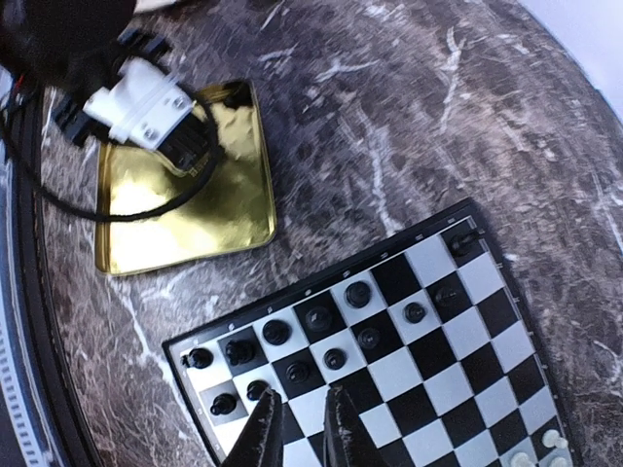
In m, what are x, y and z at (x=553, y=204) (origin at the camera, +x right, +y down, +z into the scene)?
(0.244, -0.028, 0.261)

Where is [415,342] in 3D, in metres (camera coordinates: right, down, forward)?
(0.082, 0.080, 0.226)

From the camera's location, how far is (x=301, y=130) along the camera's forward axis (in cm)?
30.0

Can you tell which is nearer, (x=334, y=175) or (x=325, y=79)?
(x=334, y=175)

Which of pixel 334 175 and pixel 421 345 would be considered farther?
pixel 334 175

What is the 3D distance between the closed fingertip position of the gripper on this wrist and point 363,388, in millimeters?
147

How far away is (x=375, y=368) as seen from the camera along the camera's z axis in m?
0.224

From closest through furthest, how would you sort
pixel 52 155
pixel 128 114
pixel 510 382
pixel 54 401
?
pixel 128 114 → pixel 510 382 → pixel 54 401 → pixel 52 155

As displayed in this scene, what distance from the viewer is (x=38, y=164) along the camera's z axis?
324 millimetres

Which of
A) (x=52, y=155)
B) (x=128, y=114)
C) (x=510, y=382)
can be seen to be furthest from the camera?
(x=52, y=155)

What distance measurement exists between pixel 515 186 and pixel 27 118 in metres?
0.616

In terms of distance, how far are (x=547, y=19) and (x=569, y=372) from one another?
480 mm

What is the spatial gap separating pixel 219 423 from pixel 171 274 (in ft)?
0.427

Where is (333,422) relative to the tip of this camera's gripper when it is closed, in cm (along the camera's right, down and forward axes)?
(0.7, -0.6, -2.1)

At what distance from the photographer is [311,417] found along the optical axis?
0.217 metres

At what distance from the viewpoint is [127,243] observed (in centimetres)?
28.1

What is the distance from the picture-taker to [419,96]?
11.89 inches

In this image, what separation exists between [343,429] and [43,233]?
37.9 centimetres

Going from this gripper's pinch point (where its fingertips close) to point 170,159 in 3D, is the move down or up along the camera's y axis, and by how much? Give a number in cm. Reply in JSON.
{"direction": "up", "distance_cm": 9.3}

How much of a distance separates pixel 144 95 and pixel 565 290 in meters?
0.366

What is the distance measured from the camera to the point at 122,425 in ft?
0.778

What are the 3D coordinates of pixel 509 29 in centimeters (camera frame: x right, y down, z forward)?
(27.4, -27.1, 32.6)

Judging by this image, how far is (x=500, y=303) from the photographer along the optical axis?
228mm

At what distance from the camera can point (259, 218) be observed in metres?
0.278

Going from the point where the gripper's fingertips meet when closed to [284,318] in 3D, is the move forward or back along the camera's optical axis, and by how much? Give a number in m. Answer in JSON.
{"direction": "forward", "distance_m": 0.145}

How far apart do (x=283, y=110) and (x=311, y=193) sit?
0.092 meters

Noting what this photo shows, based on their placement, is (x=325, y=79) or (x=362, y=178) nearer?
(x=362, y=178)
